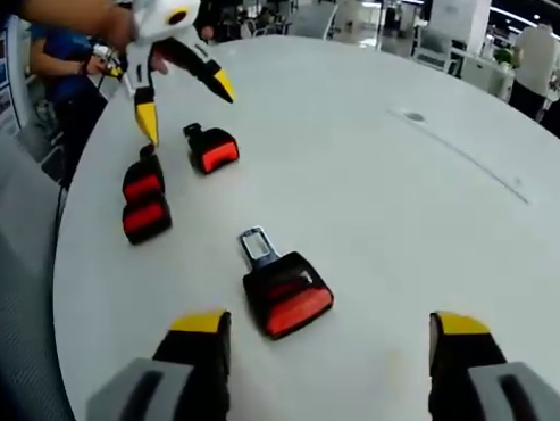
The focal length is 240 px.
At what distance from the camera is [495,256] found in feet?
0.53

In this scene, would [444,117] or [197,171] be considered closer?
[197,171]

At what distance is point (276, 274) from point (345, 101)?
375 mm

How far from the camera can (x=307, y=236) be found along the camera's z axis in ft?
0.68

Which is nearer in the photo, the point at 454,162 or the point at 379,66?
the point at 454,162

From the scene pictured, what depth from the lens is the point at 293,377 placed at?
5.11 inches

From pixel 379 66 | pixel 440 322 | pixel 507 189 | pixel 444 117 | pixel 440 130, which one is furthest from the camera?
pixel 379 66

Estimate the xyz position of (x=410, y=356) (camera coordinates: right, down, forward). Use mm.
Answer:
(86, 103, 125)

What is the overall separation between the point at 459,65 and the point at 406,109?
10.043 feet

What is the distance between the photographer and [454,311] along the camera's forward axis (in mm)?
140

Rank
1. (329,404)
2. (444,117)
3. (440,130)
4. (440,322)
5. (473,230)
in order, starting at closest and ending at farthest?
(440,322), (329,404), (473,230), (440,130), (444,117)

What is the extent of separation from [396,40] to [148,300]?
6.36 m

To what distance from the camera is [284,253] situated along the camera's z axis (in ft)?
0.65

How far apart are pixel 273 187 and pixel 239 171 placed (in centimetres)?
5.2

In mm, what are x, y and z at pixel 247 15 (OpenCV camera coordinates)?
(-1042, -4650, 4346)

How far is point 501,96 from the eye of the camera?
1.71 meters

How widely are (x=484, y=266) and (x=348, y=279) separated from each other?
13.6cm

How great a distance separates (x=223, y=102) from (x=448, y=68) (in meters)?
2.84

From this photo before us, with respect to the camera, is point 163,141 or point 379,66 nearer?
point 163,141

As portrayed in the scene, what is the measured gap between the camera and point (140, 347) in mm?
146

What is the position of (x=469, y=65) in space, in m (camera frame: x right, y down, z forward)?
(2.204, -1.809, 1.814)

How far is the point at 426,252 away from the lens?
181 millimetres

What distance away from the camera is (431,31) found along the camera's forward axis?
1.82m
